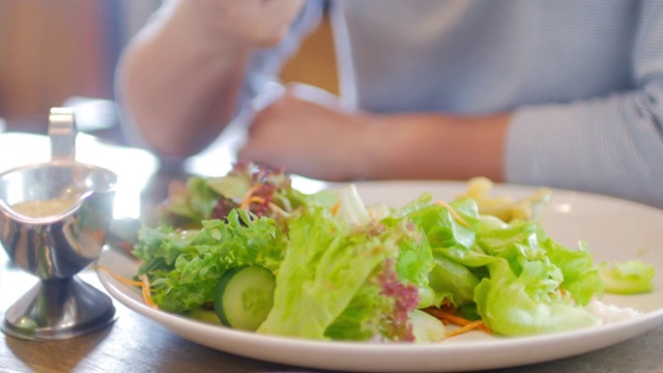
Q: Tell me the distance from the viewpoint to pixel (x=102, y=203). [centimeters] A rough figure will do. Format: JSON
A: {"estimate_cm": 57}
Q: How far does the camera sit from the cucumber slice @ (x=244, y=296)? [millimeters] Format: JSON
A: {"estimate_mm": 516}
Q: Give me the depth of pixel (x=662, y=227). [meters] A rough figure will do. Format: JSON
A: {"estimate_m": 0.66}
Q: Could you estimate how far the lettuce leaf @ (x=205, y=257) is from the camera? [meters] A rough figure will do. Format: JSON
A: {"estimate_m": 0.52}
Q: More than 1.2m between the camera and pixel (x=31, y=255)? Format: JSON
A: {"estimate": false}
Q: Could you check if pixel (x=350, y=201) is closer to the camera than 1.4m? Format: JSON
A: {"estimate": true}
